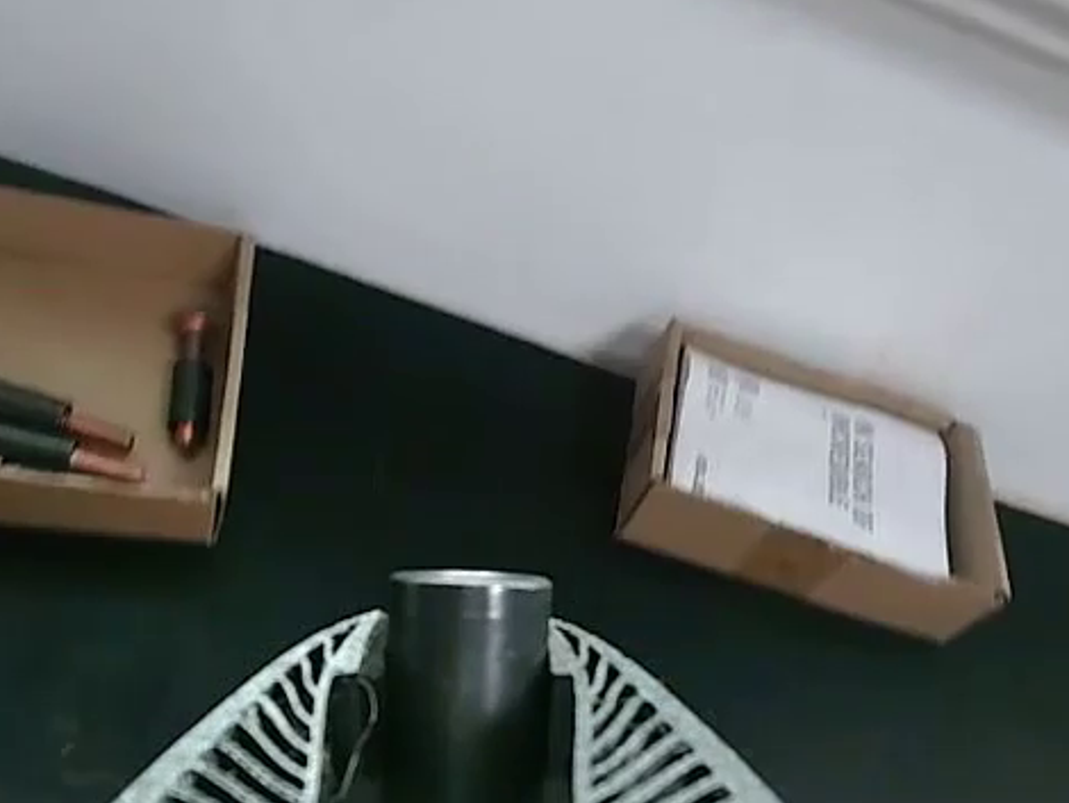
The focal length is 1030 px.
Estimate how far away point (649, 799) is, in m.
0.10
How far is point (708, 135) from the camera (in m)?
0.48
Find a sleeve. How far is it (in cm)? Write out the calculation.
Pixel: (471, 744)
Endpoints: (380, 735), (550, 747)
Apparent size = sqrt((550 - 380)^2 + (747 - 735)^2) = 170 px
Physical size: about 2.0 cm
Distance = focal length * physical size / apparent size = 1030 * 2.0 / 170 = 12.1 cm
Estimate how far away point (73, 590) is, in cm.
43.2
